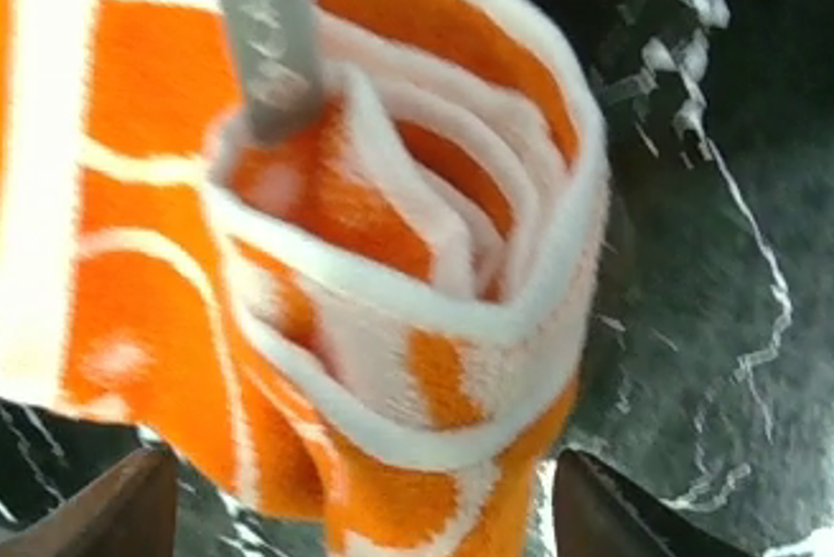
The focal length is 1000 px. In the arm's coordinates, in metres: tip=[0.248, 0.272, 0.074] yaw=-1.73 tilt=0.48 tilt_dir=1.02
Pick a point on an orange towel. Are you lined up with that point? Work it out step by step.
Orange towel: at (344, 314)
Spot straight below the gripper: (367, 465)
Error right in the picture ≈ -0.006 m
Error up in the picture ≈ 0.024 m
Picture right, in the arm's axes = (cos(yaw), sin(yaw)) = (cos(-1.73), sin(-1.73)) = (-0.159, -0.987)
Picture up, in the arm's axes = (-sin(yaw), cos(yaw)) = (0.987, -0.159)
Move = error right · picture right + error up · picture up = -0.006 · (-0.159, -0.987) + 0.024 · (0.987, -0.159) = (0.025, 0.002) m
Target = tip + move = (0.248, 0.272) + (0.025, 0.002) = (0.273, 0.274) m
Length of the move = √(0.025² + 0.002²) = 0.025 m
Lined up (within 0.02 m)? 0.025 ≥ 0.02, so no
